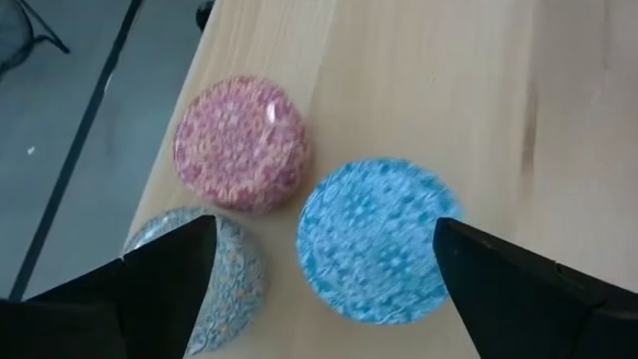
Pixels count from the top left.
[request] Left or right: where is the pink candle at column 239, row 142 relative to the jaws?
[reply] left
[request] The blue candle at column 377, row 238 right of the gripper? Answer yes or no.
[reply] Yes
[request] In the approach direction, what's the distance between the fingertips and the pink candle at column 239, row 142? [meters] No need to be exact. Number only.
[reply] 0.06
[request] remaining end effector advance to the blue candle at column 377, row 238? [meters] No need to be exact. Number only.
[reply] 0.02
